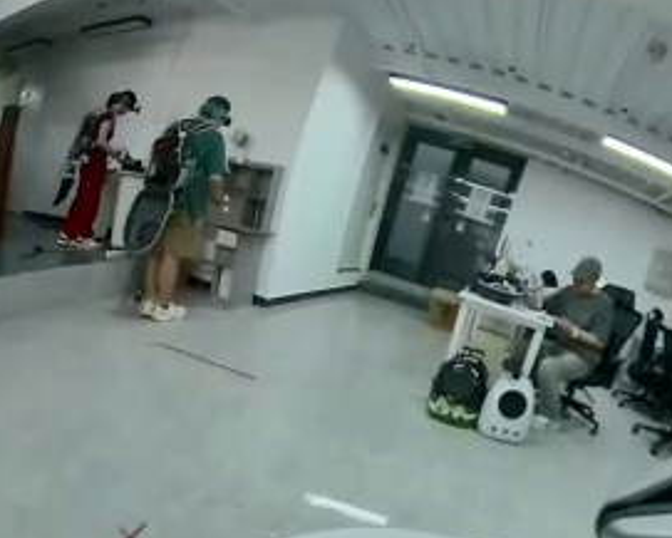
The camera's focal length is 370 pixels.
What's the 3D distance the spot at x=554, y=392 to the spot at x=450, y=234? Tell me briefly. Answer: Close to 3.14 metres.
Checking: how far is the spot at x=412, y=65 from my camera right now? Tell me briefly. Answer: Maybe 4.17 metres.
Does the camera see the spot at x=636, y=239 from a shorter distance than the spot at x=554, y=392? True or false? Answer: false
Which one's nearer, the spot at x=586, y=321 or the spot at x=638, y=140? Answer in a sentence. Answer: The spot at x=586, y=321 is closer to the camera.
dist the spot at x=636, y=239 to the spot at x=393, y=241? Tell me briefly. Answer: 3.26 metres
So how far away from us is the spot at x=393, y=241 in this picture? Tell me briefly. Answer: Estimated at 5.35 metres.
What is the true 3D distance from the spot at x=412, y=65 to the spot at x=586, y=321? Tell me briefly. Answer: approx 3.35 metres
Looking at this photo, what's the depth of the spot at x=450, y=234? Answer in a sentence. Answer: It's about 5.02 metres away.
